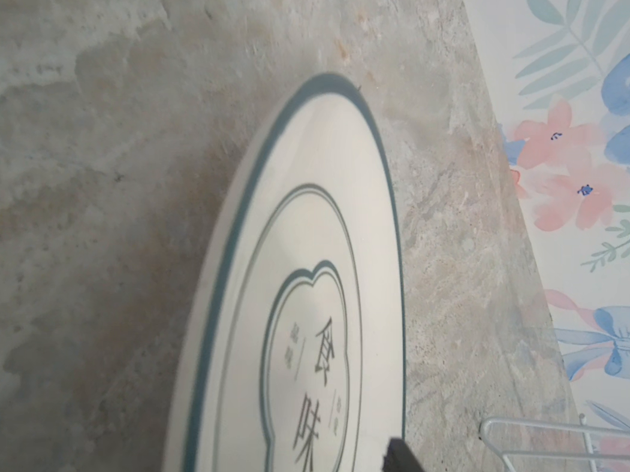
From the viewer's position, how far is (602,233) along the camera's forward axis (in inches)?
17.31

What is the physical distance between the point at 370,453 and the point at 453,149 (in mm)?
204

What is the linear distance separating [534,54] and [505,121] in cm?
6.4

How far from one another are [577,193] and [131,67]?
44.8 centimetres

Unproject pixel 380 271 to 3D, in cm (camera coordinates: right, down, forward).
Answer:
(3.1, 1.6, 19.3)

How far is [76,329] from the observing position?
0.097 meters

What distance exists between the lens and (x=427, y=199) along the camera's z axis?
0.847 ft

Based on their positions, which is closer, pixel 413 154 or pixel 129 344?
pixel 129 344

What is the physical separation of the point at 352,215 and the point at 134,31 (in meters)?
0.097

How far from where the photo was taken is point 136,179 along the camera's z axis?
0.111 meters

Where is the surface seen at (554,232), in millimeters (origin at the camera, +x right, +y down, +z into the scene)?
(271, -4, 464)

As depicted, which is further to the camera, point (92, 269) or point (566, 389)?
point (566, 389)

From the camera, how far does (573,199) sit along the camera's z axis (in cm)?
42.9

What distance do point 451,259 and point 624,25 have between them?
0.228m

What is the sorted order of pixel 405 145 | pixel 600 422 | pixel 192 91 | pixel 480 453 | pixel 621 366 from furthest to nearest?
pixel 600 422
pixel 621 366
pixel 480 453
pixel 405 145
pixel 192 91

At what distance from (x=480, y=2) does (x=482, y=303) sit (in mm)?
239

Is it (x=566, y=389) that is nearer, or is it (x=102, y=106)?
(x=102, y=106)

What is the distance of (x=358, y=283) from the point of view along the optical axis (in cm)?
17.5

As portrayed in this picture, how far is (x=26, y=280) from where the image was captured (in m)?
0.089

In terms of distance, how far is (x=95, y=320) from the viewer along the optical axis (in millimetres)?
100

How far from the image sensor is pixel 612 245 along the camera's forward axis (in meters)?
0.443

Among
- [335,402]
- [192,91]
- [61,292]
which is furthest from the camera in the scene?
[335,402]

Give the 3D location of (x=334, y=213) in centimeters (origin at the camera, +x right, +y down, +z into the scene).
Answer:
(0.7, -0.8, 15.1)
